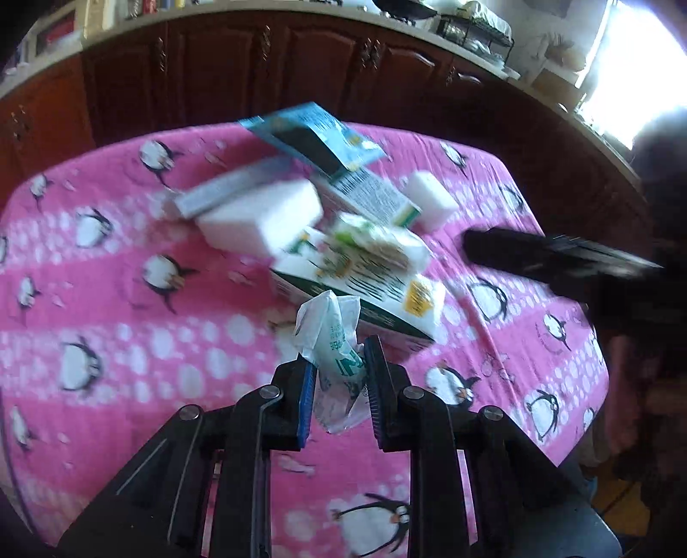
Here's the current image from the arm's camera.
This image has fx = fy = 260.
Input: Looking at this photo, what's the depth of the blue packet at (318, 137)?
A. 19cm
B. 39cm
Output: A
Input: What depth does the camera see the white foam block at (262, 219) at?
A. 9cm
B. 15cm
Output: B
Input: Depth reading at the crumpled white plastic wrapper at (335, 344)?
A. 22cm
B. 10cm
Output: B
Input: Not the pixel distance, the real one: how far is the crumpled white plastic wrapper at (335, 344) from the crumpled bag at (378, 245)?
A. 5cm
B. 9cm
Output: B
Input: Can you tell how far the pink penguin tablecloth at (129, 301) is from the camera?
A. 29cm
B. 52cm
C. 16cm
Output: C
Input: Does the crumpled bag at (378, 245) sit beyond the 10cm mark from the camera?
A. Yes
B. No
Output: A
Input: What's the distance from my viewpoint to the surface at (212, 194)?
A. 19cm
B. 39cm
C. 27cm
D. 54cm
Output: A
